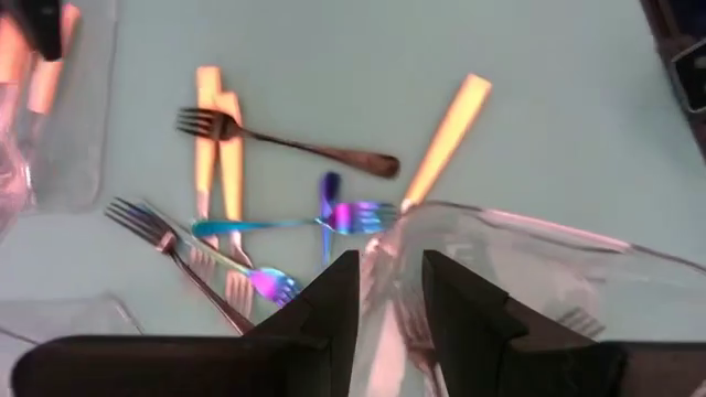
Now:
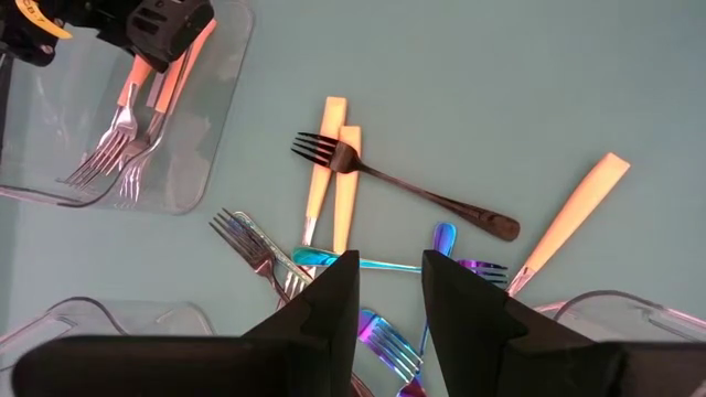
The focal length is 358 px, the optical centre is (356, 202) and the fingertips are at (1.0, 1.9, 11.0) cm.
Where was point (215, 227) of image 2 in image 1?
[113, 217]
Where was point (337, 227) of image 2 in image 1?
[227, 195]
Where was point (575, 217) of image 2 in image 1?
[445, 143]
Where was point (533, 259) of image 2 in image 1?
[413, 191]
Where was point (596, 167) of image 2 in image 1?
[460, 89]
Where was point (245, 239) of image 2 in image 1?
[145, 224]
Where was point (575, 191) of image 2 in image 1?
[444, 118]
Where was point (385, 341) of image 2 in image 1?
[288, 293]
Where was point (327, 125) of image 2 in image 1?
[202, 96]
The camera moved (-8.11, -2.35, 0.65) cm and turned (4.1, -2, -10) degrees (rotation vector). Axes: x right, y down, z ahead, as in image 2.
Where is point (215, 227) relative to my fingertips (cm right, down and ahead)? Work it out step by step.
Match in image 1: (113, 217)
Lens distortion: small
Without the rotation = (113, 217) rotated by (-4.1, 2, 10) degrees = (129, 201)
Disparity in x = 129 - 215 = -86 px
Pixels from centre = 129 - 356 = -227 px
Depth = (focal length × move right - pixels from centre × move ahead) / disparity = (358 × (-8.11) - (-227) × 0.65) / (-86) = (-2903.38 - (-147.55)) / (-86) = -2755.83 / (-86) = 32.0 cm
Right of the camera = (x - centre x) × depth / focal length = (215 - 356) × 32.0 / 358 = -12.6 cm
Down from the camera = (y - centre y) × depth / focal length = (227 - 202) × 32.0 / 358 = 2.2 cm
Offset = (right, down, depth) - fingertips = (-12.6, 2.2, 32.0) - (1.0, 1.9, 11.0) = (-13.6, 0.3, 21.0) cm
If I closed now, would that point be between the fingertips? no
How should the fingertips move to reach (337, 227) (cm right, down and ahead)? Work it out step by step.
Match in image 1: (227, 195)
Lens distortion: small
Without the rotation = (227, 195) rotated by (-4.1, 2, 10) degrees = (242, 199)
Disparity in x = 242 - 337 = -95 px
Pixels from centre = 242 - 356 = -114 px
Depth = (focal length × move right - pixels from centre × move ahead) / disparity = (358 × (-8.11) - (-114) × 0.65) / (-95) = (-2903.38 - (-74.1)) / (-95) = -2829.28 / (-95) = 29.8 cm
Right of the camera = (x - centre x) × depth / focal length = (337 - 356) × 29.8 / 358 = -1.6 cm
Down from the camera = (y - centre y) × depth / focal length = (227 - 202) × 29.8 / 358 = 2.1 cm
Offset = (right, down, depth) - fingertips = (-1.6, 2.1, 29.8) - (1.0, 1.9, 11.0) = (-2.6, 0.2, 18.8) cm
If I closed now, would that point be between the fingertips? no
